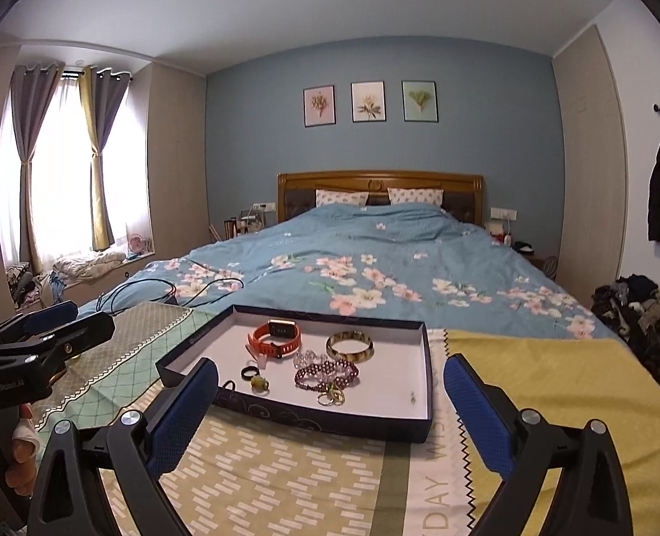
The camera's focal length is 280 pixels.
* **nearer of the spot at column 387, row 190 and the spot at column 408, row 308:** the spot at column 408, row 308
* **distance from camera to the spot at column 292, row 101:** 2.32 meters
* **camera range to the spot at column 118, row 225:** 2.11 meters
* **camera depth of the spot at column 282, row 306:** 0.63 meters
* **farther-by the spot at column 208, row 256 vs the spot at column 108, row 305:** 0.48 meters
